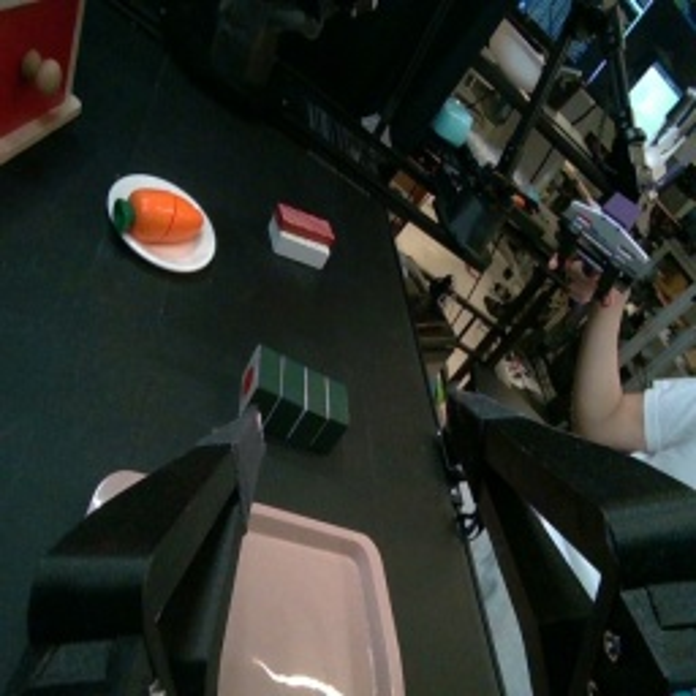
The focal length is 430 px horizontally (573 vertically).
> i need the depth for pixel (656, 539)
72 mm
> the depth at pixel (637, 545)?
72 mm
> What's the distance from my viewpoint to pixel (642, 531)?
72 mm
